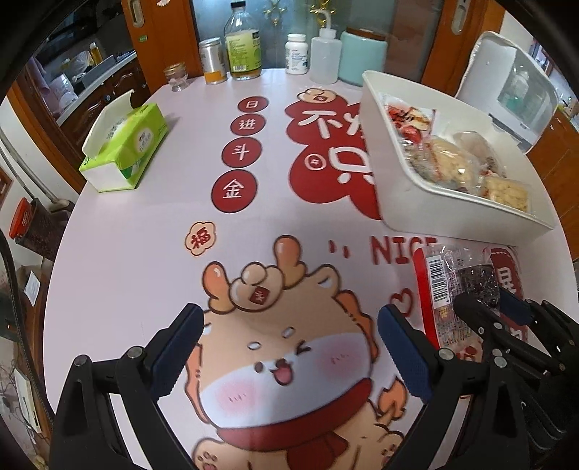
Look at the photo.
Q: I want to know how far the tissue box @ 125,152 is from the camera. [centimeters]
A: approximately 21.4 centimeters
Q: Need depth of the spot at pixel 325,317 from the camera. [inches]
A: approximately 7.4 inches
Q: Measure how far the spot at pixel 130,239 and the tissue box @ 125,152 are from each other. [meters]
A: approximately 0.116 meters
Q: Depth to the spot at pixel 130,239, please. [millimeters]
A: approximately 220 millimeters
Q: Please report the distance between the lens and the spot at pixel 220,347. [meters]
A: approximately 0.176 meters
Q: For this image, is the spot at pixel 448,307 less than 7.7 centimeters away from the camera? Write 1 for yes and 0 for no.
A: 0
